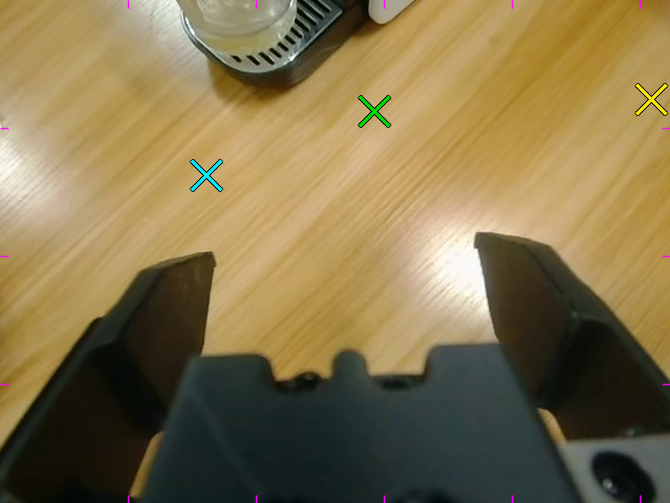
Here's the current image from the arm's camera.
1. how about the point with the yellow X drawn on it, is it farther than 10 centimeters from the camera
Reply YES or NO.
YES
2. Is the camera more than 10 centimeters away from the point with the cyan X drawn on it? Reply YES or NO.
YES
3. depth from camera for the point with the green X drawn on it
about 23.8 centimeters
